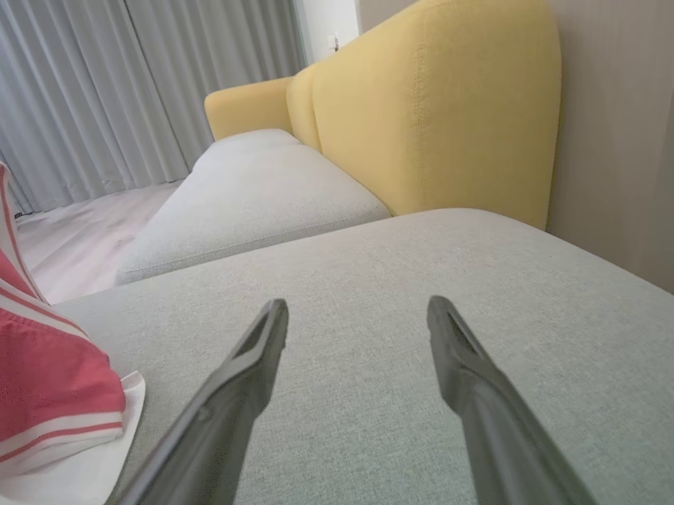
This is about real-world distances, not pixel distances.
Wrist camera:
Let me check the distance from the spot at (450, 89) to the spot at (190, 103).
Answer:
3.420 m
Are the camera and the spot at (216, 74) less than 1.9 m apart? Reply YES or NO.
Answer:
NO
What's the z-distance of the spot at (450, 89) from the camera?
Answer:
0.591 m
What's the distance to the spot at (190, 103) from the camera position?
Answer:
3.424 m
